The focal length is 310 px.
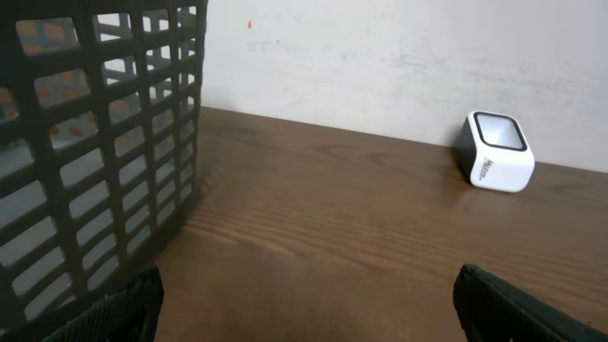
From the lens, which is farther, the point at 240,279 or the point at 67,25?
the point at 240,279

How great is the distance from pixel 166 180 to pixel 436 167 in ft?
1.42

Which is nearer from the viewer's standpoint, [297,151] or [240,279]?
[240,279]

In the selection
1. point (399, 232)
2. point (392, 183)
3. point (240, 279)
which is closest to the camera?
point (240, 279)

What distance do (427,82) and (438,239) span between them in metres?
0.32

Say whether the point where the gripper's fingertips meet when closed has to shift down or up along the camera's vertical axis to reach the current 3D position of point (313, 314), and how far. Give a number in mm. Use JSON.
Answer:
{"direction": "down", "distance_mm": 91}

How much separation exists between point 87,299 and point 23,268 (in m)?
0.13

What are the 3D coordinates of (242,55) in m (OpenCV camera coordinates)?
(-0.120, -0.219, 0.580)

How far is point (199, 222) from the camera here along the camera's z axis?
1.138 feet

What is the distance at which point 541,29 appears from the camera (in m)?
0.49

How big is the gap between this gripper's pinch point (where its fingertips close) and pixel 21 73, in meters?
0.14

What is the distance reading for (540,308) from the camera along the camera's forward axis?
6.5cm

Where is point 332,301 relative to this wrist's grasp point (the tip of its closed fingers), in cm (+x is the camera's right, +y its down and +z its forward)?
(2.4, 8.5, 18.5)

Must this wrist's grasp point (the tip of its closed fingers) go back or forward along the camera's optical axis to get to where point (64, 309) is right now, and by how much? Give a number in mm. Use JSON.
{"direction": "back", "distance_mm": 31}

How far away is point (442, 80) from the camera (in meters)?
0.55

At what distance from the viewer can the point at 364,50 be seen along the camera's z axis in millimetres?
547

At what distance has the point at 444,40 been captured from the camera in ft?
1.71

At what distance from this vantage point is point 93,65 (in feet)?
0.50

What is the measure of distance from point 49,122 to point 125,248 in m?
0.12

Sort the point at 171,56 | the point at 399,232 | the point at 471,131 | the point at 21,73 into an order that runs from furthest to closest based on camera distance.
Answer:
the point at 471,131, the point at 399,232, the point at 171,56, the point at 21,73

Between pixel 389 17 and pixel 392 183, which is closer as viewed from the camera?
pixel 392 183

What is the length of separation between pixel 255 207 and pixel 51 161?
0.25 metres

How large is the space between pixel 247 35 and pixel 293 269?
17.30 inches

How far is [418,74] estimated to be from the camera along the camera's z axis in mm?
554

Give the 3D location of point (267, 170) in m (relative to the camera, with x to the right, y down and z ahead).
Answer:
(-0.057, -0.002, 0.456)

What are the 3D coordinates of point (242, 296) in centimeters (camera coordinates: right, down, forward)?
(-5.7, 11.1, 27.3)

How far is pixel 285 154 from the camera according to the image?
50.6 cm
